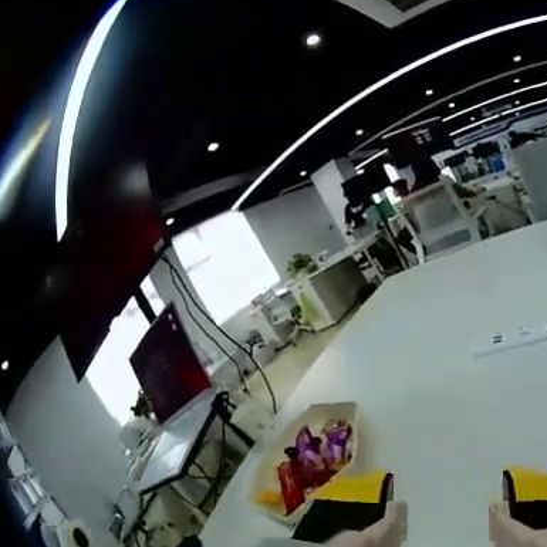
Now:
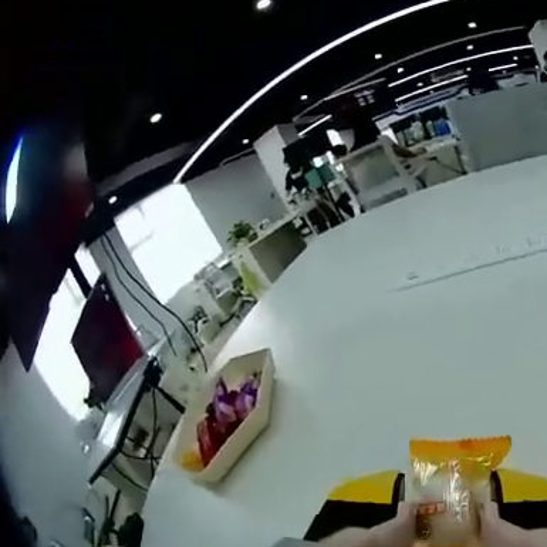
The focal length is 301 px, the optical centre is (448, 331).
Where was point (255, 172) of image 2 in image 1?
[312, 203]
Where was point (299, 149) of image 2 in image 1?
[358, 186]
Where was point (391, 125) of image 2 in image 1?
[446, 161]
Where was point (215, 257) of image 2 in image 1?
[273, 285]
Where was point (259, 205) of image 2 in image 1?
[317, 235]
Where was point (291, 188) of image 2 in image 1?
[351, 221]
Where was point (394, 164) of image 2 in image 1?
[455, 204]
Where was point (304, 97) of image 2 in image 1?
[360, 132]
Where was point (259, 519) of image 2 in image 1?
out of view
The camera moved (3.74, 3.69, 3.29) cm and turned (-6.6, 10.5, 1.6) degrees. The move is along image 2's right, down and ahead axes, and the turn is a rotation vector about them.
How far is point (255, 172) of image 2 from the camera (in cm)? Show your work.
In image 1: (312, 203)
Lens distortion: too large to triangulate
Depth ≈ 459.0 cm
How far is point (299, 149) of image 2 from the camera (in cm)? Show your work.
In image 1: (358, 186)
Lens distortion: too large to triangulate
Depth ≈ 287.1 cm
